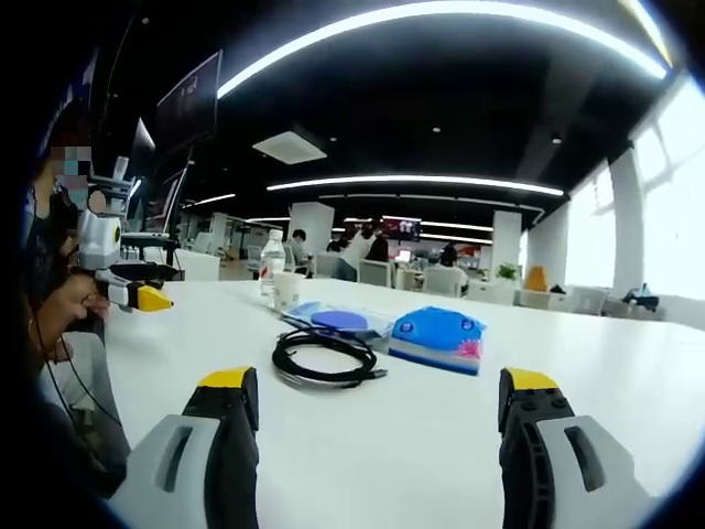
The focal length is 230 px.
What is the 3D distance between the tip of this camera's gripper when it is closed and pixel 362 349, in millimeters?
197

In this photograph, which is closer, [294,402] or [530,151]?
[294,402]

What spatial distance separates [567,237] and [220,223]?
25.871ft

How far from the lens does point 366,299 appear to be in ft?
2.641

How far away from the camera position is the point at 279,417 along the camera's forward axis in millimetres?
154

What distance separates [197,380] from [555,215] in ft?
19.502

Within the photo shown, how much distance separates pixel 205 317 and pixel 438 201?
5555 mm

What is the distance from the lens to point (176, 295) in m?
0.409

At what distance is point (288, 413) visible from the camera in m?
0.162

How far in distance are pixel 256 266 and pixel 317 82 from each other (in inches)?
147.13

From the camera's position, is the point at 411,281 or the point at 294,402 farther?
the point at 411,281

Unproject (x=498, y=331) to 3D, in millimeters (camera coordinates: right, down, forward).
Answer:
(314, 160, 522)

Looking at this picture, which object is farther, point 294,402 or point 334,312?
point 334,312

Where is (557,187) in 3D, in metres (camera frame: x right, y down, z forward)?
(3.778, -1.663, 3.532)

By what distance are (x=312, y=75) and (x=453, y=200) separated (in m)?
4.152

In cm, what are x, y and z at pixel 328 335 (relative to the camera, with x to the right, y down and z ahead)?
(-7.5, 10.8, 36.1)

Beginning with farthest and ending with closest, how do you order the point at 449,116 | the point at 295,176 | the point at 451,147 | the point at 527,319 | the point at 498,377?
the point at 295,176, the point at 451,147, the point at 449,116, the point at 527,319, the point at 498,377

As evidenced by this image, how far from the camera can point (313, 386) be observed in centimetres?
21.7

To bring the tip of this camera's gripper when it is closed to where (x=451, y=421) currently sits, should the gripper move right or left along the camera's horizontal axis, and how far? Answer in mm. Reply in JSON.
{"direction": "right", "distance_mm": 59}

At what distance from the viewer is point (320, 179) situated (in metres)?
4.766

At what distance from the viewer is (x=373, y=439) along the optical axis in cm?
14.8

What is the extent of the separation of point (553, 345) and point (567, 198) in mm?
5211

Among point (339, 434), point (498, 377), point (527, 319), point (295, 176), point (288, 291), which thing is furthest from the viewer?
point (295, 176)

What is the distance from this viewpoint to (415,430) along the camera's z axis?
16.2 centimetres

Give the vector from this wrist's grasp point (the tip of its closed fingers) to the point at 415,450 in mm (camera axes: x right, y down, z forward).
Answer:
(19, 82, 8)

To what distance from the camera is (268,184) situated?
4.896m

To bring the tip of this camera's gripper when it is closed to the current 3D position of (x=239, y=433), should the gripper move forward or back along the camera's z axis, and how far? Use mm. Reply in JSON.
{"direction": "back", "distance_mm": 74}
